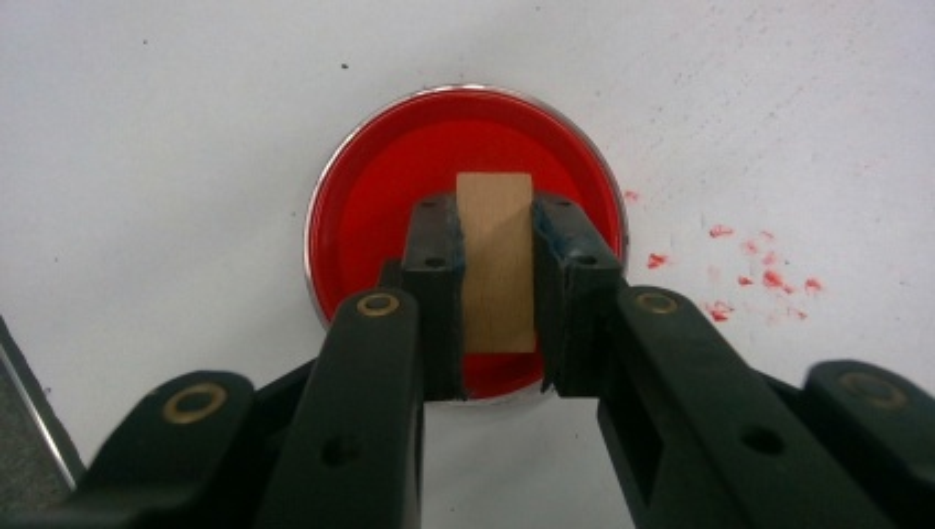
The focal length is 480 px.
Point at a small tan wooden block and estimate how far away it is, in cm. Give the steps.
Position in the image: (495, 192)
Opposite edges: (494, 172), (497, 351)
Size in pixels = sqrt((497 - 494)^2 + (351 - 172)^2) = 179 px
Real size ≈ 3.8 cm
Distance from the camera = focal length * real size / size in pixels = 480 * 3.8 / 179 = 10.2 cm
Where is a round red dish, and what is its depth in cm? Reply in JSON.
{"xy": [455, 128], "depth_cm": 12.0}
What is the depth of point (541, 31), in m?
0.133
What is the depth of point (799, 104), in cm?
12.7
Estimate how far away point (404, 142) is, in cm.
12.0
